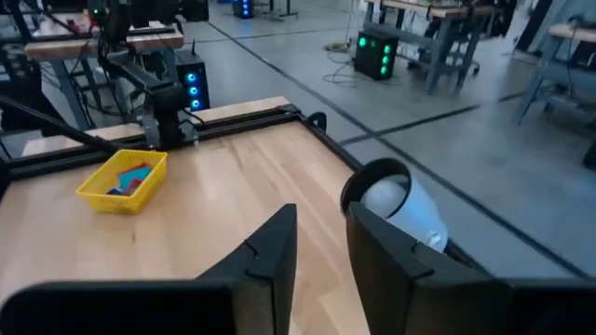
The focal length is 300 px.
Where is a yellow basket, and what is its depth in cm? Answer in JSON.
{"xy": [127, 158], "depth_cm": 66.5}
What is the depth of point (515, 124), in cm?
278.8
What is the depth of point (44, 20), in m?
1.89
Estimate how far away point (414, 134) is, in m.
2.60
